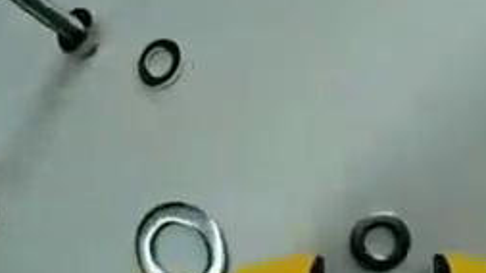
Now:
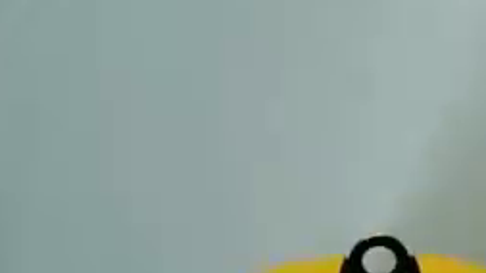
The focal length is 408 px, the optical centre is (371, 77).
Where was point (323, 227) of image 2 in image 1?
out of view
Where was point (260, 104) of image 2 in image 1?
out of view
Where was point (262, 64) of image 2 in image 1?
out of view
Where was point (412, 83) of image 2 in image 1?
out of view
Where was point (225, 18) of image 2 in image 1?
out of view
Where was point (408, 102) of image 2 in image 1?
out of view
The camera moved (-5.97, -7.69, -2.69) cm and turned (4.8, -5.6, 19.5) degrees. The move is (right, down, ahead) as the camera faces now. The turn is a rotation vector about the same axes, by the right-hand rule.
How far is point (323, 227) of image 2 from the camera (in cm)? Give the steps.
In image 1: out of view, so can't triangulate
Depth by eye ≈ 19.4 cm
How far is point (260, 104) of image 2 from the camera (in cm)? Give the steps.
In image 1: out of view, so can't triangulate
Depth by eye ≈ 22.2 cm
